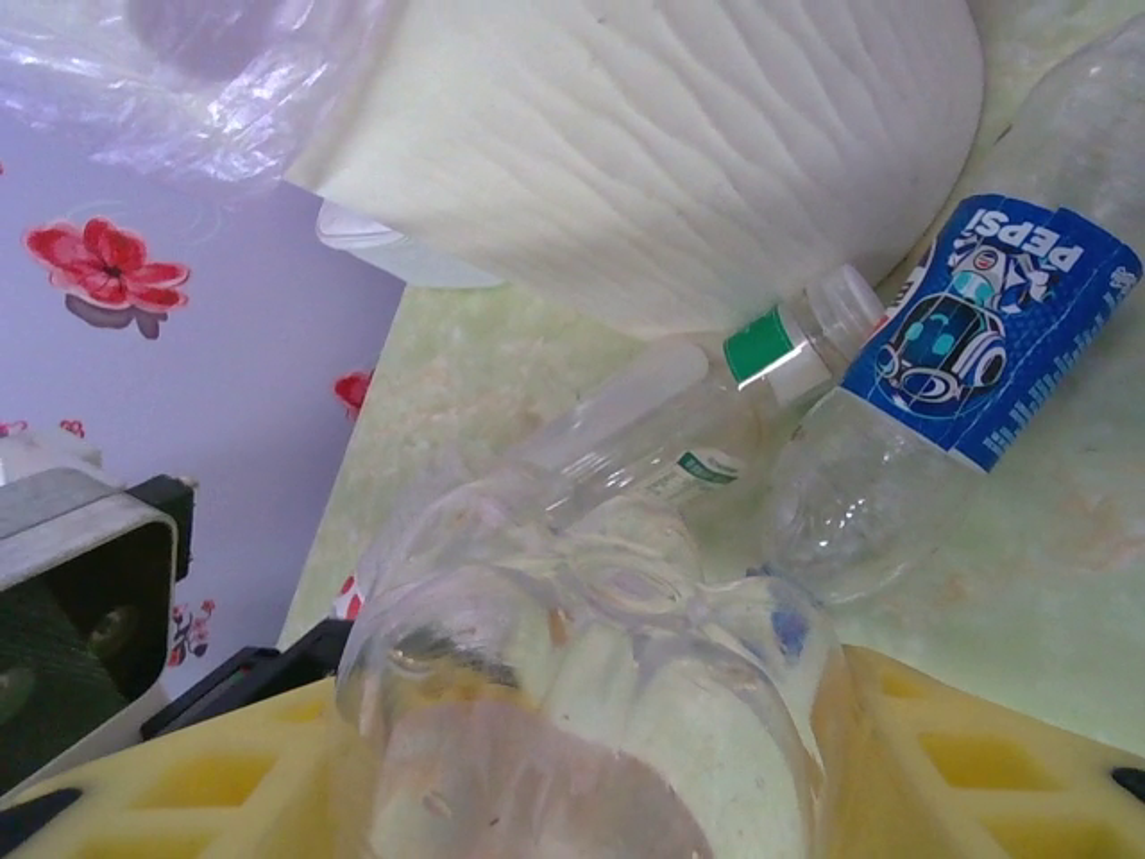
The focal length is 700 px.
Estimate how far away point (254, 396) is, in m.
0.67
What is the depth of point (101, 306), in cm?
58.4
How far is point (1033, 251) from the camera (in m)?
0.21
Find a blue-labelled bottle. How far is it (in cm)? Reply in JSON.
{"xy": [1031, 263], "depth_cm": 21.0}
